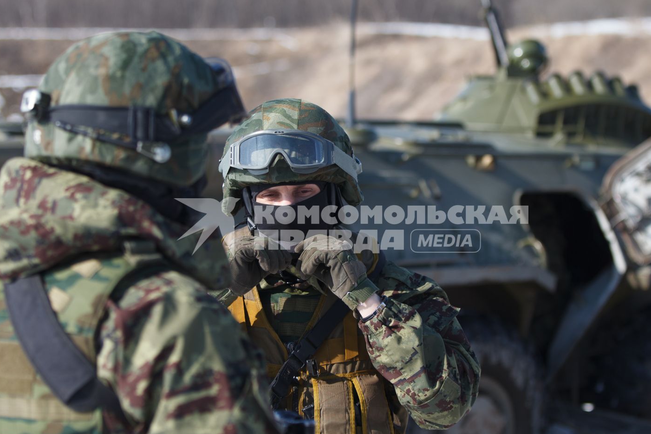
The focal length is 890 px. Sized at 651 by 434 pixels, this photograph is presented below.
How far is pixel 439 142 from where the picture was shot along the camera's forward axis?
473 cm

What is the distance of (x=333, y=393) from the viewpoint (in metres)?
2.16

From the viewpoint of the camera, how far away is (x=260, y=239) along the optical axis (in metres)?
2.18

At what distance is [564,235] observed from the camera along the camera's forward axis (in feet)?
17.9

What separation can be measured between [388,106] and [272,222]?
21817 millimetres

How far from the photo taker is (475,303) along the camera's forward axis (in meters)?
4.72

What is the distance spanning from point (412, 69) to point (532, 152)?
70.0ft

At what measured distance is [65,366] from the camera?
4.41 ft

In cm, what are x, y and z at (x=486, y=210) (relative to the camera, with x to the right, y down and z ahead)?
(84, -4, 462)

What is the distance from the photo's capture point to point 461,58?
2590 centimetres

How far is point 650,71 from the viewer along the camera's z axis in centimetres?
2177

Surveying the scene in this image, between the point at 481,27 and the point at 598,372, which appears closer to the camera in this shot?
the point at 598,372

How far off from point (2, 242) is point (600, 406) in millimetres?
4610

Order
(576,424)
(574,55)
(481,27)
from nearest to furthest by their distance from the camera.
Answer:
(576,424) < (574,55) < (481,27)

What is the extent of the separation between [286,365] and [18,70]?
24.8 m

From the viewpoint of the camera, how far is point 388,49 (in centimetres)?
2782

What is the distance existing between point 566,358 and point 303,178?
3213 millimetres

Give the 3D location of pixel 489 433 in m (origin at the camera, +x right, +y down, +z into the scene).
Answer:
(0.83, 1.10, 4.48)

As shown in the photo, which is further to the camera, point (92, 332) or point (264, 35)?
point (264, 35)

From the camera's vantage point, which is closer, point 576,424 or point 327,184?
point 327,184

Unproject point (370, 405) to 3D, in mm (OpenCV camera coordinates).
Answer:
(111, 462, 2168)

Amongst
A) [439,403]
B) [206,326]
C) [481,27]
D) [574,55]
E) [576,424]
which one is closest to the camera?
[206,326]

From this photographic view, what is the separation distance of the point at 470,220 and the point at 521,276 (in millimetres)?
385
